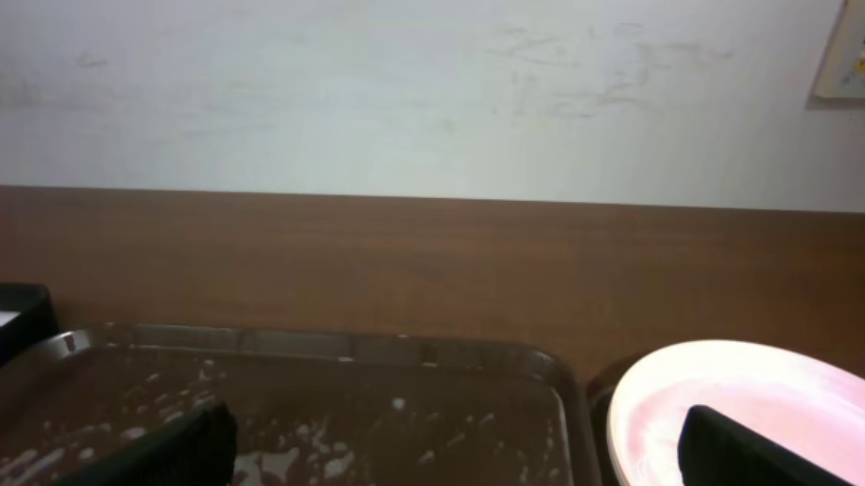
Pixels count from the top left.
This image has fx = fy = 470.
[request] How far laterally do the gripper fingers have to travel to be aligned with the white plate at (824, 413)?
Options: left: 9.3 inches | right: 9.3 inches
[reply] right: 9.3 inches
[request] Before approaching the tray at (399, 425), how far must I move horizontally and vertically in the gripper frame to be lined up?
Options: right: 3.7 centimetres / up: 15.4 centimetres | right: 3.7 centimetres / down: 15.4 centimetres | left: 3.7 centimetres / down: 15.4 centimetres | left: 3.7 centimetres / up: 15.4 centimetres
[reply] left: 3.7 centimetres / down: 15.4 centimetres
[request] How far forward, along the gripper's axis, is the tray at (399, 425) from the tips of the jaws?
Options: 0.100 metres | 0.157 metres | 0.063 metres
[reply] 0.157 metres
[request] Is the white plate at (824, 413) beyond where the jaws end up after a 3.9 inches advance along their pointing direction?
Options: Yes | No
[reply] Yes
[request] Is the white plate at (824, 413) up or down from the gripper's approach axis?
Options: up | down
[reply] down
